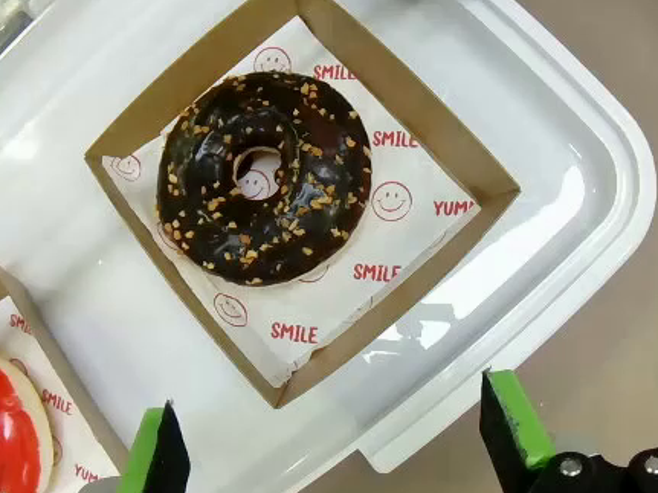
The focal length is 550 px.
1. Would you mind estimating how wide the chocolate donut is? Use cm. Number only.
9
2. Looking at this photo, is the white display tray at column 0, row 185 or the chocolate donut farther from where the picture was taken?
white display tray
